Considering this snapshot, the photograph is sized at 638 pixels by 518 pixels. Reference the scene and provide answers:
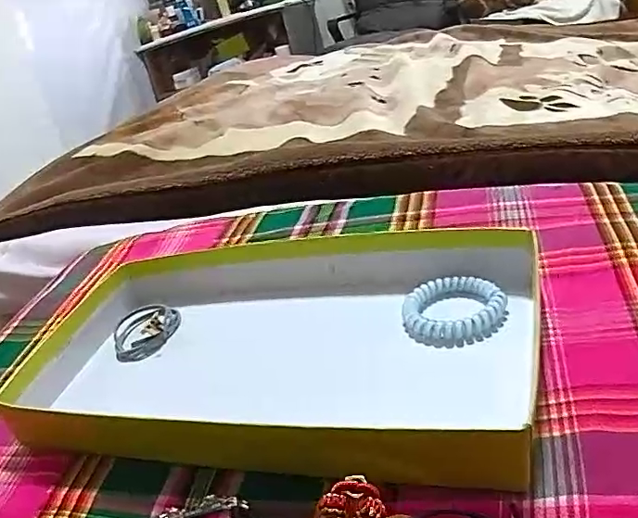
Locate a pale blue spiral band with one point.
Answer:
[455, 310]

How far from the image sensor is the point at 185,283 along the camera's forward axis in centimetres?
38.3

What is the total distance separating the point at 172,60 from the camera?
8.514 feet

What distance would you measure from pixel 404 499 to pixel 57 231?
2.215 feet

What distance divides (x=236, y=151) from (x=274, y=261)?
0.566m

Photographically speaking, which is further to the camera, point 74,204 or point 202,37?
point 202,37

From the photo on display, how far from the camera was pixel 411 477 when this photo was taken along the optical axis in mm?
198

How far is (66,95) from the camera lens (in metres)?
2.017

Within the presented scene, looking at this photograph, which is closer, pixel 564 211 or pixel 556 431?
pixel 556 431

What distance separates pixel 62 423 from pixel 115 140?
0.880 m

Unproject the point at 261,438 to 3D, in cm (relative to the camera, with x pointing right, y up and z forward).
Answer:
(-2.2, -6.8, 21.0)

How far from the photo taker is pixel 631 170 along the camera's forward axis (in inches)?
19.33

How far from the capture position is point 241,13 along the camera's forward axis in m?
2.419

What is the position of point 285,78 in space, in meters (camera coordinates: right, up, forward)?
(-0.093, 0.503, 1.519)

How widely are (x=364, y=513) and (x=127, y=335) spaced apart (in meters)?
0.277

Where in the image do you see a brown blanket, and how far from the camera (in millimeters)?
[530,99], 906 millimeters

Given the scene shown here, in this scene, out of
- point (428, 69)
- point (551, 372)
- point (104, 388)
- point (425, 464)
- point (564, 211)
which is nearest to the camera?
point (425, 464)

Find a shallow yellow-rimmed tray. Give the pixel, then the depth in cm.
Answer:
[272, 434], 20.7 cm

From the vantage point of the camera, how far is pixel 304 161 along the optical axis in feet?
2.049

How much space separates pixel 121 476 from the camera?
24.6 centimetres

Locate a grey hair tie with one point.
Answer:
(146, 331)
